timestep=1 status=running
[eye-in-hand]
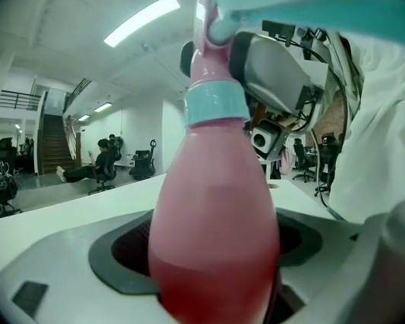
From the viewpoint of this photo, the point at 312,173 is 2.48 meters away.
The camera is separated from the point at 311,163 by 2.44 meters.
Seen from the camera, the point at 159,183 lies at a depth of 0.62 meters.
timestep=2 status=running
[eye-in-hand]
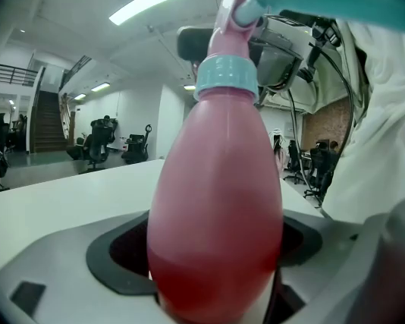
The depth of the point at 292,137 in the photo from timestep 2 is 3.71 meters.
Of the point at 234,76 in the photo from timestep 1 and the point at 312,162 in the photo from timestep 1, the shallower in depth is the point at 234,76 in the photo from timestep 1.
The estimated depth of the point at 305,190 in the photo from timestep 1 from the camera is 2.02 meters.
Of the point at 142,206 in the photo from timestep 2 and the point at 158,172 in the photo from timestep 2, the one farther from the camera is the point at 158,172 in the photo from timestep 2.
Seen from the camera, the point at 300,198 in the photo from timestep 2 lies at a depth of 0.37 meters.
